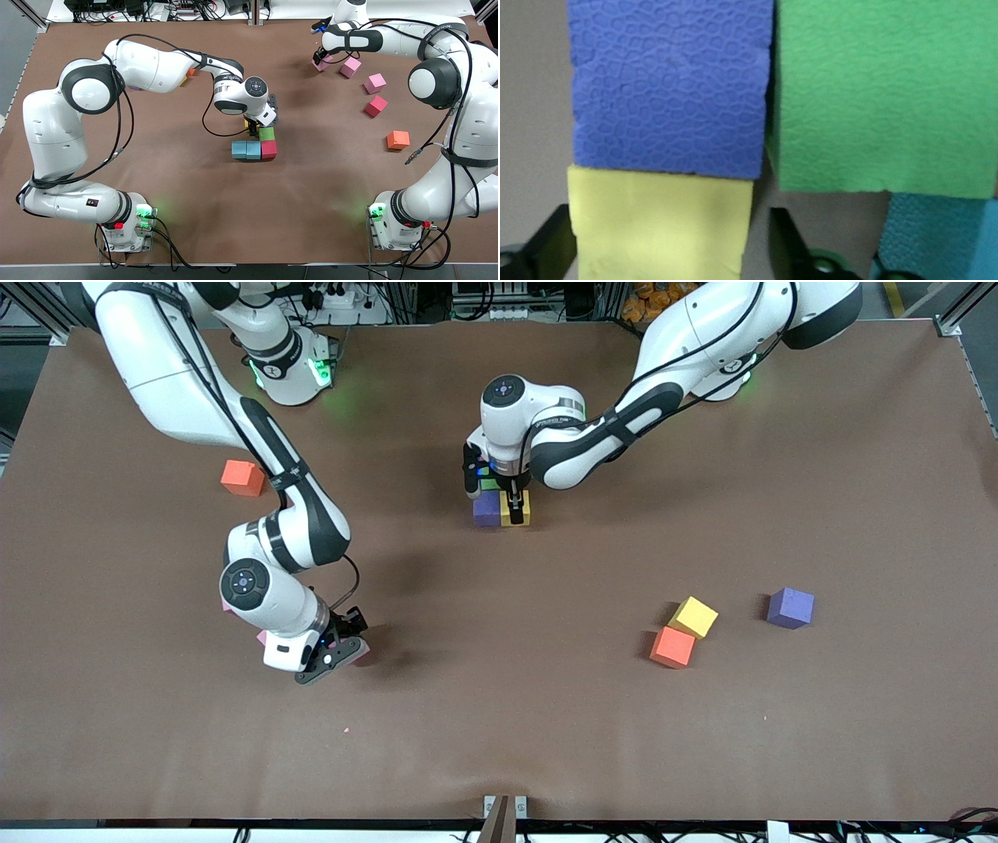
left/right shift for the cyan block located at x=941, y=248 = 3.6 in to the right.
measured depth of the cyan block located at x=941, y=248 = 4.8 in.
